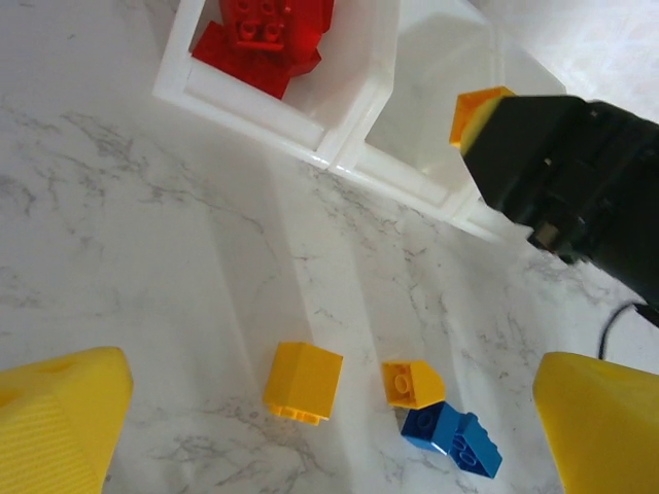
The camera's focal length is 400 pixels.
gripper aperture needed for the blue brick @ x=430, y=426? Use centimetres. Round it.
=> 4 cm
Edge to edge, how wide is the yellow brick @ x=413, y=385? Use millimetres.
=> 44 mm
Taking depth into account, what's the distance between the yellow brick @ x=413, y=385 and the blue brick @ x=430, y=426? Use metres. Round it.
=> 0.04 m
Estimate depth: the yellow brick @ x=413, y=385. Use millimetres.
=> 285 mm
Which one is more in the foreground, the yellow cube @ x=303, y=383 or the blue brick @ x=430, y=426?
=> the yellow cube
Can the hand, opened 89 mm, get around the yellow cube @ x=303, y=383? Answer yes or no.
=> yes
